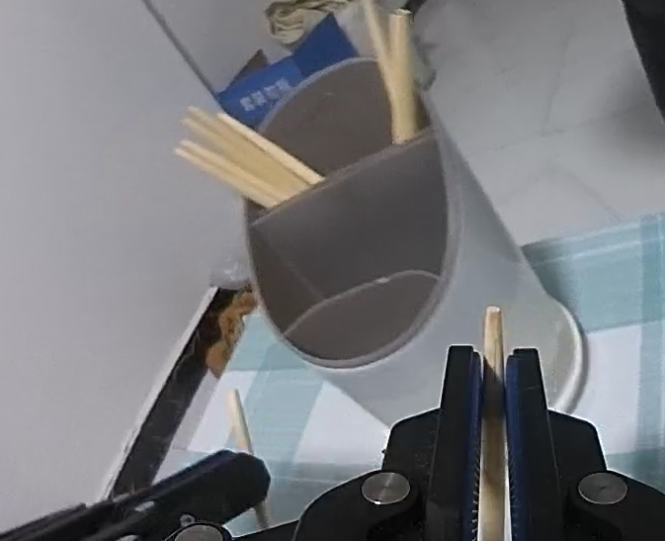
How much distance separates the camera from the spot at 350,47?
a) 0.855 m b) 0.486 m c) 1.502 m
c
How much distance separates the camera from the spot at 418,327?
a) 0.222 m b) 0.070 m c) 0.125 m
a
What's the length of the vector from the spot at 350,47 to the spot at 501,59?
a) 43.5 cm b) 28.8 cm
a
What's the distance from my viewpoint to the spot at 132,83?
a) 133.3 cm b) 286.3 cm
a
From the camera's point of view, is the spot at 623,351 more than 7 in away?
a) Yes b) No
a
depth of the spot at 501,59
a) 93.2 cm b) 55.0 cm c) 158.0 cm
c
